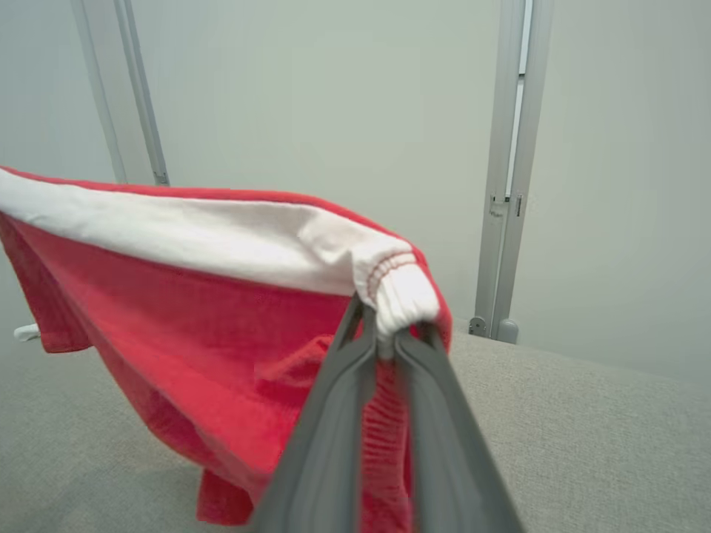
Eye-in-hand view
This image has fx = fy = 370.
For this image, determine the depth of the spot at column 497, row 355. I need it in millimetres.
431mm
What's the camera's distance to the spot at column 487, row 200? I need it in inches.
25.1in
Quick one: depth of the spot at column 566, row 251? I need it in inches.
23.5in
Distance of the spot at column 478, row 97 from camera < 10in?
no
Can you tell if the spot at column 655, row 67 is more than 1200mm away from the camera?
no
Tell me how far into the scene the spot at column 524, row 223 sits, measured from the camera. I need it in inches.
24.4in
